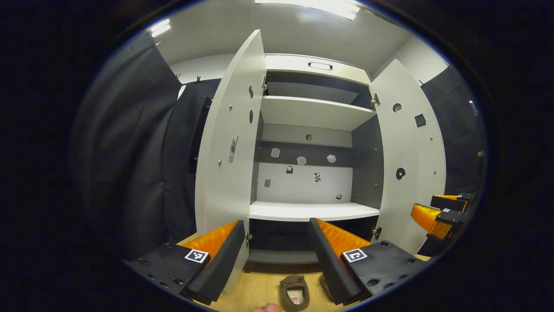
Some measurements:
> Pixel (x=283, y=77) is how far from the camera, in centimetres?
54.9
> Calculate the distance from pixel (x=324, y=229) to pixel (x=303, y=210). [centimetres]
38.9
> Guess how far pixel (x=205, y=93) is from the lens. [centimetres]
91.6
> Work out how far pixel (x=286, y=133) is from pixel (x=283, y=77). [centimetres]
33.3
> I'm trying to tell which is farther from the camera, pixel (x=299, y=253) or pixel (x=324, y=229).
pixel (x=299, y=253)
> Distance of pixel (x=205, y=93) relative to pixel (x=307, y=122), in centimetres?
87.3
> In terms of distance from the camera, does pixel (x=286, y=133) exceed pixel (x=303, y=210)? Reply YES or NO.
YES
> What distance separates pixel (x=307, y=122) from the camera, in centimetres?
66.9
